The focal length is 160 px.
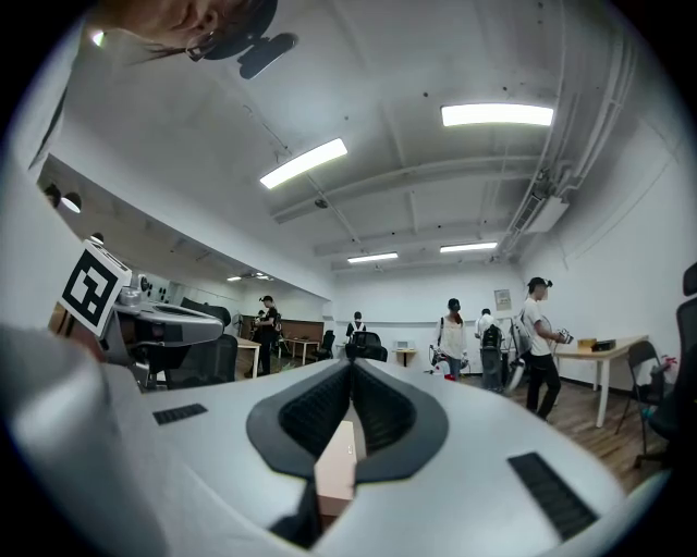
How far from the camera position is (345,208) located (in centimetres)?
322.2

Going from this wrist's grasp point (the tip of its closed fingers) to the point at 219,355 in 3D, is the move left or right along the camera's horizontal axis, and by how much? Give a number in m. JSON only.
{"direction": "left", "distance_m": 0.834}

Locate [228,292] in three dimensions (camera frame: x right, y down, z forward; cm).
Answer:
(-475.8, 48.4, 543.8)

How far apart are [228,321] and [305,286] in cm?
341.9

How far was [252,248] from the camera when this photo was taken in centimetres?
294.6

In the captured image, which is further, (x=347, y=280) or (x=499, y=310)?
(x=347, y=280)

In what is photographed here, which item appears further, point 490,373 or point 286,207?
point 286,207

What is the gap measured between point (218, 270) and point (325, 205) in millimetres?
5537

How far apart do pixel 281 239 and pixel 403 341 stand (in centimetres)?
407.4

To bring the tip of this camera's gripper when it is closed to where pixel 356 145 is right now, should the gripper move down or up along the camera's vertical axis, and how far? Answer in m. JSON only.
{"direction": "up", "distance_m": 2.031}

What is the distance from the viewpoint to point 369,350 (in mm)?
1621

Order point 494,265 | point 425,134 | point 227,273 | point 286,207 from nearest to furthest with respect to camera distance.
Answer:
point 425,134 → point 286,207 → point 494,265 → point 227,273

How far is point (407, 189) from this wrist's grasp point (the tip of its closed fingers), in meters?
2.86

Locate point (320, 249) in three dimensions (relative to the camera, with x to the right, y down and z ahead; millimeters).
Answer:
(-922, -877, 4729)

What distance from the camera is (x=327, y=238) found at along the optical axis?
436.1cm

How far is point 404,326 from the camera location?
4.41 meters

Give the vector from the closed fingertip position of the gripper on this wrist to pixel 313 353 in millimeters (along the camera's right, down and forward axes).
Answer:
(-1240, 2300, 4819)

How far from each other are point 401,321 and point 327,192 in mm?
3747

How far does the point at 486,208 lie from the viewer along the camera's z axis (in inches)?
101.23

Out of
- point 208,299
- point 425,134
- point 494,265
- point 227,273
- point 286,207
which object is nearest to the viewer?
point 425,134

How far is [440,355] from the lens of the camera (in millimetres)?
2098

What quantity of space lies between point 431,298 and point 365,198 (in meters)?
3.20

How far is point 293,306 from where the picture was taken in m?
6.05

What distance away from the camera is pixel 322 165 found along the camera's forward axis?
7.763 feet

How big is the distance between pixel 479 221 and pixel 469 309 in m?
2.25

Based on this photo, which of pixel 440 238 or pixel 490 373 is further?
pixel 440 238

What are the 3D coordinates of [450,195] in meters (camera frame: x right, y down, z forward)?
(1.771, -1.525, 2.526)
